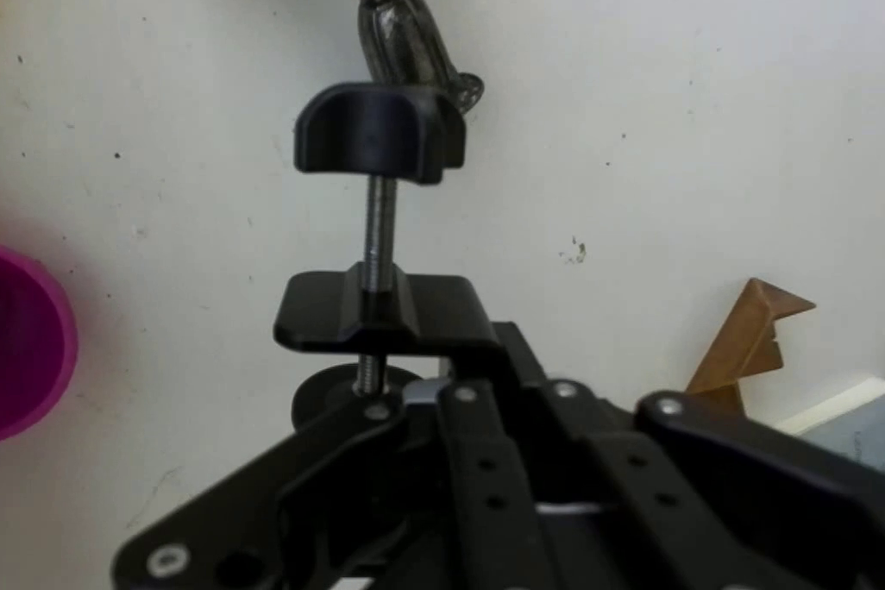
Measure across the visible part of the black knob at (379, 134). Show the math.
Physical span ≈ 1.8 cm
Endpoints: (375, 176), (384, 84)
Apparent span = √((384 - 375)² + (176 - 84)²) = 92 px
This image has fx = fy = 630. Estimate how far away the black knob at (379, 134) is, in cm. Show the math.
Distance from the camera = focal length × physical span / apparent span = 630 × 1.8 / 92 = 12.3 cm
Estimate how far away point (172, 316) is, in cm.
22.5
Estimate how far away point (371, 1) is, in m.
0.187
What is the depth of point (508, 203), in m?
0.251
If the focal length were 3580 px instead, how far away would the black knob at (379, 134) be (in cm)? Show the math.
Distance from the camera = focal length × physical span / apparent span = 3580 × 1.8 / 92 = 70.0 cm
